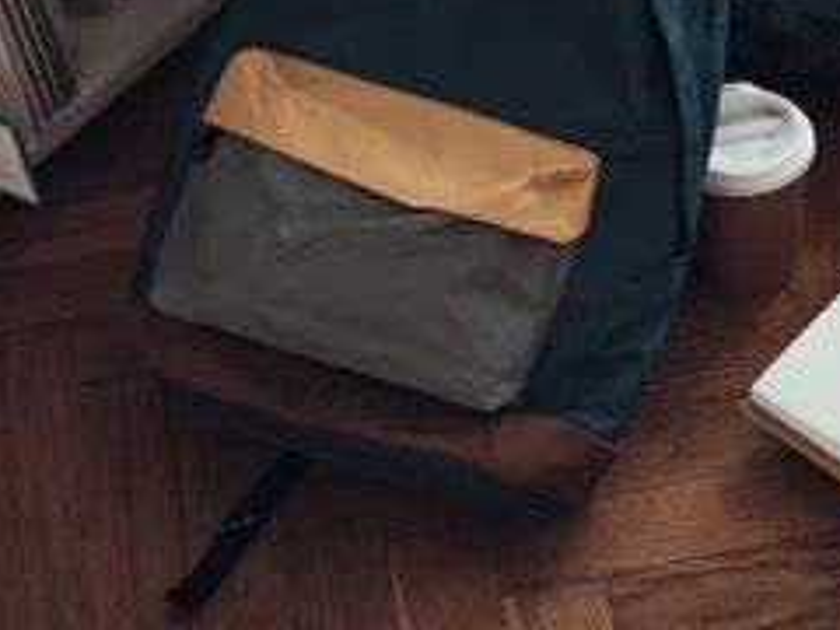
Give me a length estimate for the white paper cup.

About 0.12 m

Compute the depth of the white paper cup in camera coordinates.

About 1.91 m

